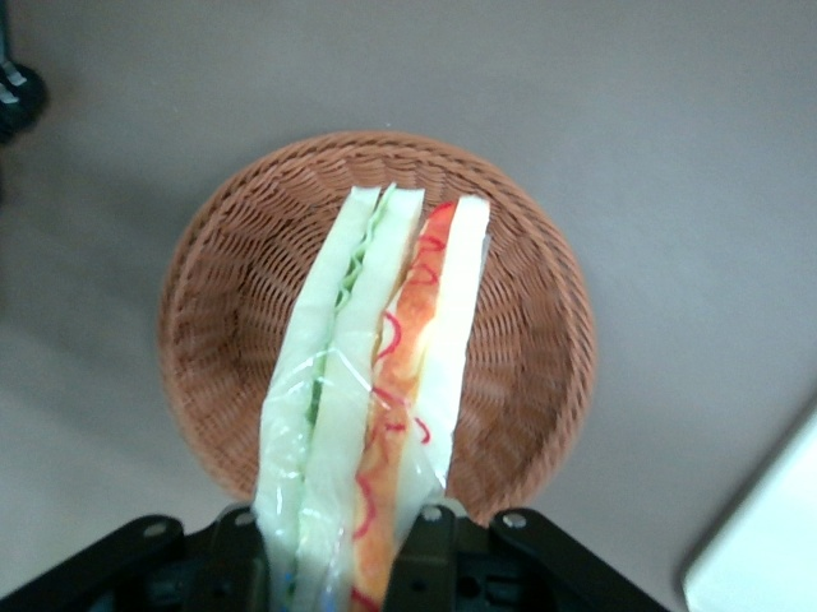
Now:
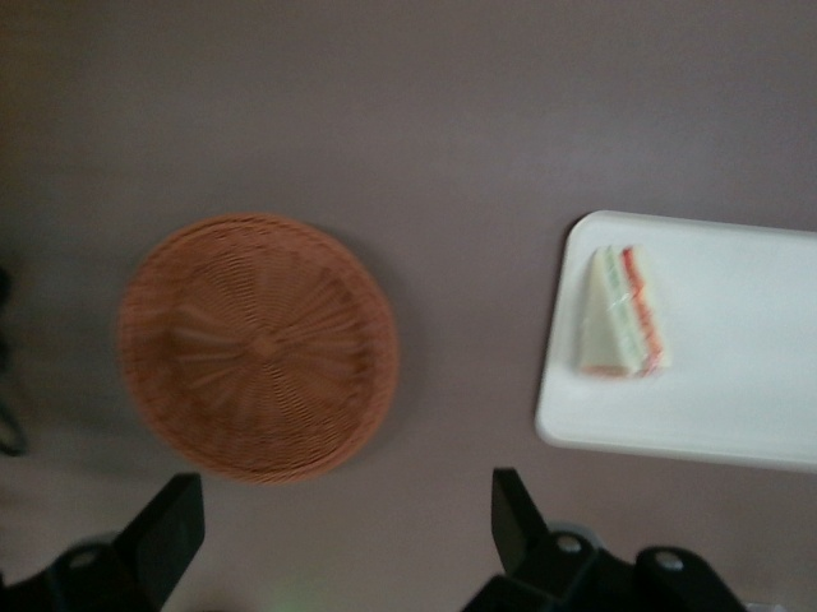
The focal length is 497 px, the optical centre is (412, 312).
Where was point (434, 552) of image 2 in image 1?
out of view
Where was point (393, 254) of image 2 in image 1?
[609, 290]
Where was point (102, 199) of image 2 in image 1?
[235, 38]
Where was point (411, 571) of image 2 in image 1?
out of view
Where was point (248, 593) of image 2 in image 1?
out of view
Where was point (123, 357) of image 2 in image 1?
[175, 279]
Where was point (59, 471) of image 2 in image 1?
[5, 389]
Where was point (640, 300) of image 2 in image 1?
out of view
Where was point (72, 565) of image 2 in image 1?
on the gripper
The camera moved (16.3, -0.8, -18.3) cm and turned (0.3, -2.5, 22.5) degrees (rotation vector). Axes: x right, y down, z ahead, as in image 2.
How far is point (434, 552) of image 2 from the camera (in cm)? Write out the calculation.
Same point in image 1: out of view, so can't triangulate
Depth ≈ 61.8 cm
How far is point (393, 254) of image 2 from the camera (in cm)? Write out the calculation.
Same point in image 1: (609, 290)
Lens distortion: small
Corrected for the turn = (609, 290) rotated by (-0.3, 2.5, -22.5) degrees = (610, 213)
Parallax in x = 610 - 393 = 217 px
Pixels from centre = 610 - 412 = 198 px
Depth = (focal length · move right - pixels from centre · move ahead) / parallax = (497 · 16.3 - 198 · (-18.3)) / 217 = (8101.1 - (-3623.4)) / 217 = 11724.5 / 217 = 54.0 cm
